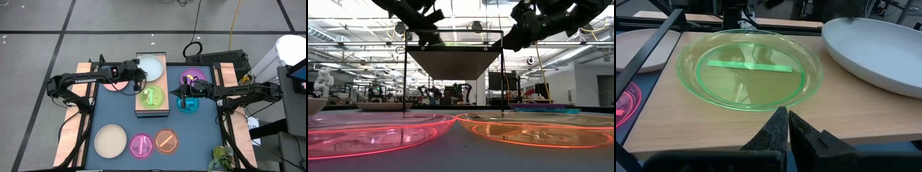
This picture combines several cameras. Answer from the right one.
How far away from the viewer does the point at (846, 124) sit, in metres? 0.158 metres
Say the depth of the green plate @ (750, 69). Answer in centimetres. 20.8 centimetres
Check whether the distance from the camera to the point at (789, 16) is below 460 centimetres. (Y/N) Y
